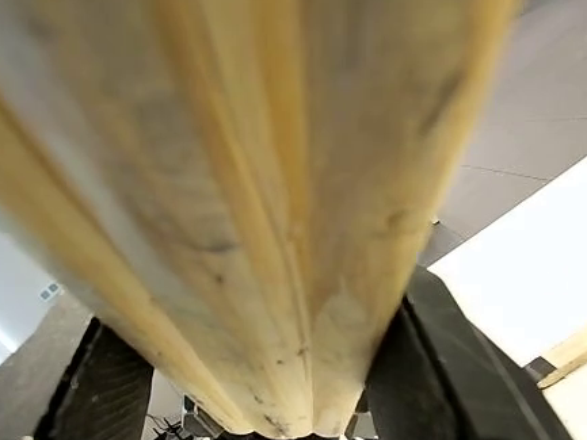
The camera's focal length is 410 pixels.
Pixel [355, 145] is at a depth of 4.0 centimetres.
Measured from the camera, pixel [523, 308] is 48.4 centimetres away.
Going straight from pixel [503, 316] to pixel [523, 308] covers 2.3 centimetres.
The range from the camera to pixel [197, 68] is 3.3 centimetres.
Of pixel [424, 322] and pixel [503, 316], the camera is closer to pixel [424, 322].
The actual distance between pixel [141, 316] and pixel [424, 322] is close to 4.2 centimetres.
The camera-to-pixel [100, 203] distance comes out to 4.2 centimetres.
